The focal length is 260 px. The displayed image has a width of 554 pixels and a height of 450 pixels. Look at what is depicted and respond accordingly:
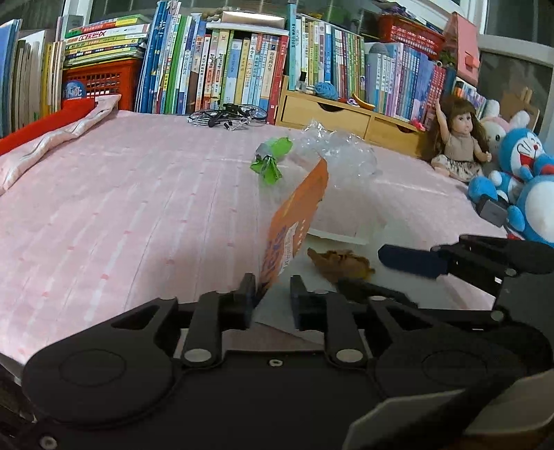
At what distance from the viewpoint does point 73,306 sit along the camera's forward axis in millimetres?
121

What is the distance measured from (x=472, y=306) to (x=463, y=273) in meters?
0.094

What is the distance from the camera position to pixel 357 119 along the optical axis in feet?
2.096

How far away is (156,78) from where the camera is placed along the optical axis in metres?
0.513

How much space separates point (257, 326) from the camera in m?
0.148

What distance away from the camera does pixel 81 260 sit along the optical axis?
0.152m

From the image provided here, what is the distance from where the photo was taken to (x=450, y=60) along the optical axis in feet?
1.915

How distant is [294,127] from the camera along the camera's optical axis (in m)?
0.628

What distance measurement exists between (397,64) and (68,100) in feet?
2.925

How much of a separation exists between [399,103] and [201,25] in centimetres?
58.5

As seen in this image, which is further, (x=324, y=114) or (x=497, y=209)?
(x=324, y=114)

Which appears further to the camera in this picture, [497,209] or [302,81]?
[302,81]

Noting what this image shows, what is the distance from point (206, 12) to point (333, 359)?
75.0 centimetres

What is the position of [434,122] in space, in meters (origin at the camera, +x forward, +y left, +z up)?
(0.596, -0.452, 0.274)

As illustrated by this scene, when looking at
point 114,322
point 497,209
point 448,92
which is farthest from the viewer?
point 448,92

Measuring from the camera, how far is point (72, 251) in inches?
6.13

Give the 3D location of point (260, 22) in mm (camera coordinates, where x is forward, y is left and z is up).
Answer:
(509, 38, 491)
